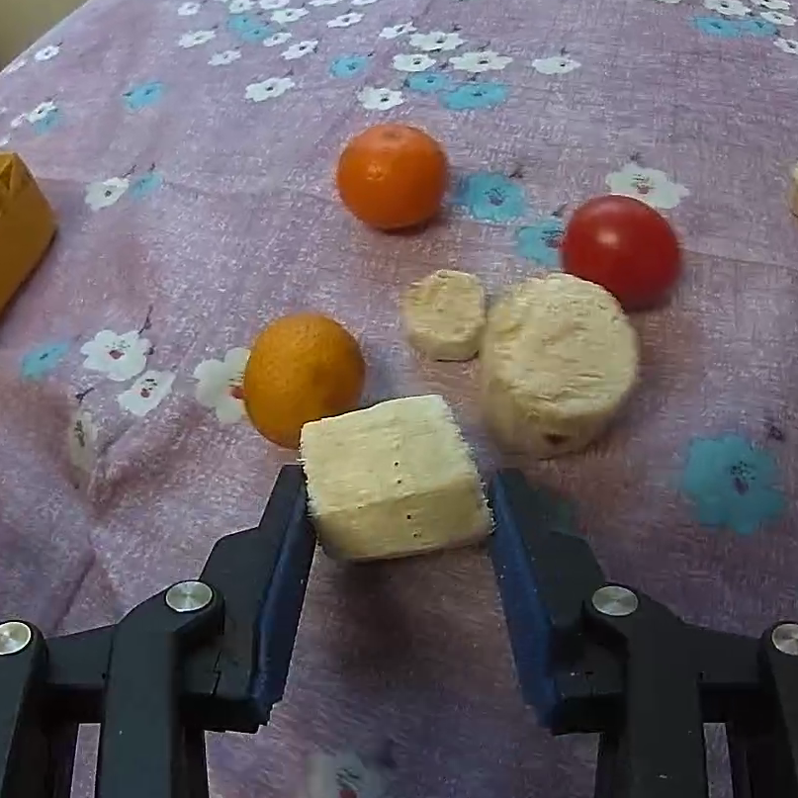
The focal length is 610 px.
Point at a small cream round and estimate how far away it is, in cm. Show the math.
Pixel: (447, 315)
Opposite edges: (443, 269), (443, 361)
Size in pixels = 361 - 269 = 92 px
True size ≈ 2.4 cm
Distance = focal length × true size / size in pixels = 610 × 2.4 / 92 = 15.9 cm
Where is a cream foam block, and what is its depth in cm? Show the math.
Pixel: (394, 477)
Opposite edges: (307, 495), (475, 464)
Size in pixels = √((475 - 307)² + (495 - 464)²) = 171 px
True size ≈ 3.2 cm
Distance = focal length × true size / size in pixels = 610 × 3.2 / 171 = 11.4 cm
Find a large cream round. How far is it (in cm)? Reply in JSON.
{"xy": [557, 364], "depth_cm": 12.1}
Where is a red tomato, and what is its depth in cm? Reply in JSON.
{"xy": [621, 249], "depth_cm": 14.3}
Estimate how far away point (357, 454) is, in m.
0.116
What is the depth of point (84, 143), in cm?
29.0
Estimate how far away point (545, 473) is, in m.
0.134
